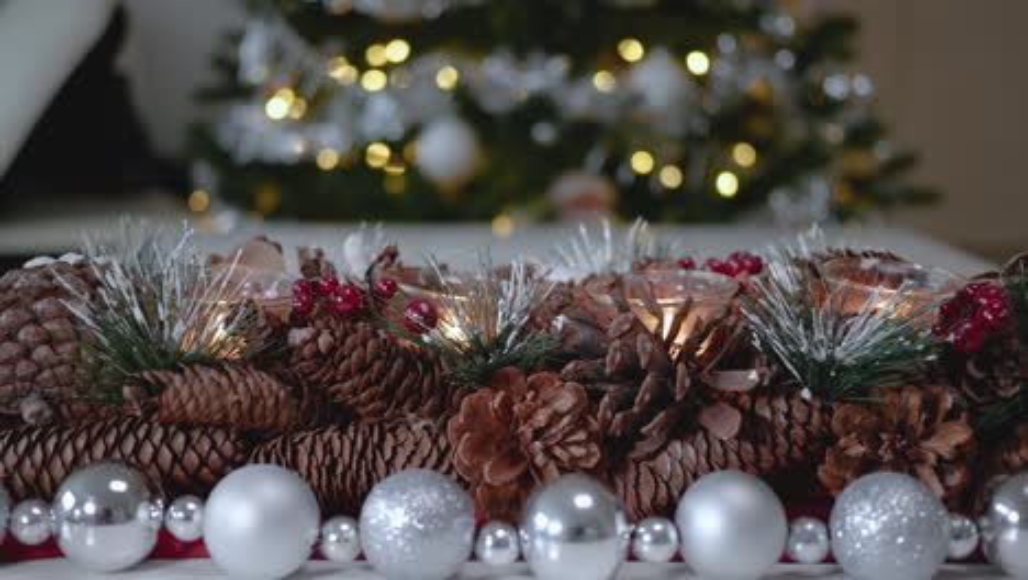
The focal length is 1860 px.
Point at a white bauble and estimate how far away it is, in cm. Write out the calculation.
Location: (449, 152)
Edges: (442, 119), (453, 185)
Size in pixels = √((453 − 442)² + (185 − 119)²) = 67 px
Physical size ≈ 7.5 cm
Distance = focal length × physical size ÷ size in pixels = 1860 × 7.5 ÷ 67 = 208.2 cm
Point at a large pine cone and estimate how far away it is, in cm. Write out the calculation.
Location: (710, 453)
Edges: (616, 493), (822, 411)
Size in pixels = √((822 − 616)² + (493 − 411)²) = 222 px
Physical size ≈ 10.8 cm
Distance = focal length × physical size ÷ size in pixels = 1860 × 10.8 ÷ 222 = 90.5 cm
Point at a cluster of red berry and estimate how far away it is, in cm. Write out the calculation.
Location: (356, 302)
Edges: (293, 291), (438, 315)
Size in pixels = √((438 − 293)² + (315 − 291)²) = 147 px
Physical size ≈ 7.5 cm
Distance = focal length × physical size ÷ size in pixels = 1860 × 7.5 ÷ 147 = 94.9 cm
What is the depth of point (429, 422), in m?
0.929
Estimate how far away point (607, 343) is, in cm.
92.6
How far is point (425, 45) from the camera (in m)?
2.164
